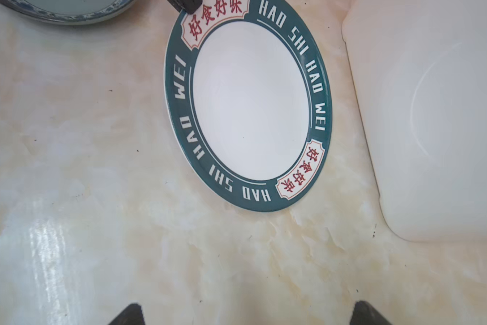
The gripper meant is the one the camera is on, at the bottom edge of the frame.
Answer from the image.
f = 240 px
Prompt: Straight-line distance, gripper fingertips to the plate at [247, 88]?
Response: The fingertips are 17.7 centimetres from the plate at [247, 88].

